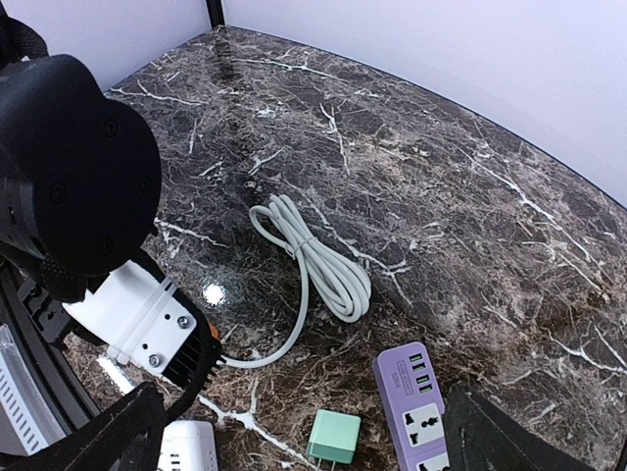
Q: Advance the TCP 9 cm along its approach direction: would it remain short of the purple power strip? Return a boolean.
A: true
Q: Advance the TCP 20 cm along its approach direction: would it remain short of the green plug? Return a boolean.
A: false
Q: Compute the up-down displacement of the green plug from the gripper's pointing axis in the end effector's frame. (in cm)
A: 17.9 down
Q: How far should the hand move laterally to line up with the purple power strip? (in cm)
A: 10.0 to the right
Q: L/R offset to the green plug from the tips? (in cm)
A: 2.5 to the right
